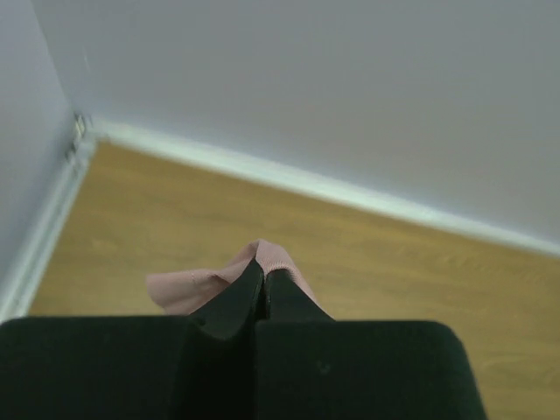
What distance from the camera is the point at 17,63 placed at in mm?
359

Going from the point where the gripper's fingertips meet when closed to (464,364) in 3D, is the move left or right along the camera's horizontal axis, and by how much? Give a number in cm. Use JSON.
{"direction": "right", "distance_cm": 2.3}

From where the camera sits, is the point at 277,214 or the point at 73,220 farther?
the point at 277,214

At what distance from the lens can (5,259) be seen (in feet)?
1.358

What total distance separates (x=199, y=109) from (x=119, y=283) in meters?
0.251

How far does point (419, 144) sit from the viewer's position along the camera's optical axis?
1.590ft

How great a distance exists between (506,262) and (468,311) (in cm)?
14.8

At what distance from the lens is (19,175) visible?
0.418m

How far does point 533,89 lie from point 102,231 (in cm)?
53.8

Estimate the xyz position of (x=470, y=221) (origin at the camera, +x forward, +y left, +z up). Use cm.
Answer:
(65.1, -36.0, -1.5)

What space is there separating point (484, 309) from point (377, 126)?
1.235ft

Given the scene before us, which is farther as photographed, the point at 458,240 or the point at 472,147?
the point at 458,240

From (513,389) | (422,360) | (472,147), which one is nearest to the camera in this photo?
(422,360)

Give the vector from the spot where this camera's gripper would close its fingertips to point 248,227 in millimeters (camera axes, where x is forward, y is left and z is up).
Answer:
(352, 44, -1)

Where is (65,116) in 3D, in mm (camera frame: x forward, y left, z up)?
(493, 316, 142)

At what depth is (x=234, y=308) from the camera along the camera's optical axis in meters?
0.083

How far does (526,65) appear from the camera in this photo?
1.153ft

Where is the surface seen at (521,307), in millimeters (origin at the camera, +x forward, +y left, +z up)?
(611, -430, -168)

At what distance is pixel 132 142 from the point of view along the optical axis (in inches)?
19.63

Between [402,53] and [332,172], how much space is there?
24.3 centimetres

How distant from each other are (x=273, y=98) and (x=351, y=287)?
295 millimetres

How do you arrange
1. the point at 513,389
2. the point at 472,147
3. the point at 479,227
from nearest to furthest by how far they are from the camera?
the point at 472,147, the point at 513,389, the point at 479,227

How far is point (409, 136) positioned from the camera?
0.472 meters

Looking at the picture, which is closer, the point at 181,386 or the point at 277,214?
the point at 181,386

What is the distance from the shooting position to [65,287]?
400 mm

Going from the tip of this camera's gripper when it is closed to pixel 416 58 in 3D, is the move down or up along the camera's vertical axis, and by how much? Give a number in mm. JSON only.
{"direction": "up", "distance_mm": 184}

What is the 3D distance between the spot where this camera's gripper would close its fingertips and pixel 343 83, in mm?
317
